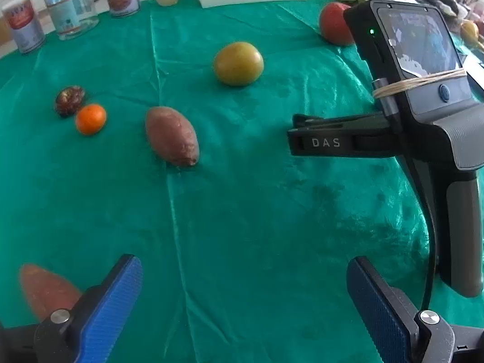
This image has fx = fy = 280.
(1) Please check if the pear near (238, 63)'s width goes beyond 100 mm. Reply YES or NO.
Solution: NO
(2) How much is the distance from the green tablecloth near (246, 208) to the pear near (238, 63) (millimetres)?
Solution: 153
